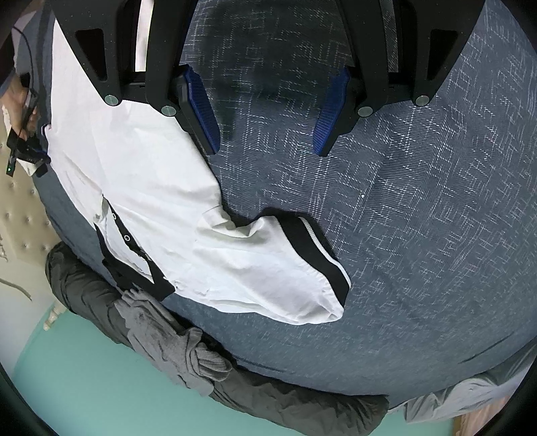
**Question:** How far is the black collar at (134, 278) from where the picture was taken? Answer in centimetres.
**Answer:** 37.2 cm.

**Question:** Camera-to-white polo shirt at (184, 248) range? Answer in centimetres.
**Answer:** 21.9 cm, roughly.

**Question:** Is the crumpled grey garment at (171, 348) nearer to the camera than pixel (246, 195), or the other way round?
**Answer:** Closer: pixel (246, 195)

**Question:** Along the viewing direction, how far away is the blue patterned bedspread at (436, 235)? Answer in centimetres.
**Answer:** Somewhere near 11.4 cm.

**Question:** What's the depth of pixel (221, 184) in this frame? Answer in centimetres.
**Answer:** The camera is 16.2 cm from pixel (221, 184).

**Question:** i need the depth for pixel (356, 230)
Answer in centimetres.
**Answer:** Somewhere near 14.0 cm.

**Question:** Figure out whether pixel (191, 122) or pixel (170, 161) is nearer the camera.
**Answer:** Pretty sure it's pixel (191, 122).

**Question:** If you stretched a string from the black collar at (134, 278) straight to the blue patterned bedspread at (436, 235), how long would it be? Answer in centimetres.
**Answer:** ~51.3 cm

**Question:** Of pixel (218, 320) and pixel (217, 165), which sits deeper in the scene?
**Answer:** I think pixel (218, 320).

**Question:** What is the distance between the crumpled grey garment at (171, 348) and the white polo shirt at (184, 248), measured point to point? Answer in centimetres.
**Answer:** Somewhere around 40.6 cm.

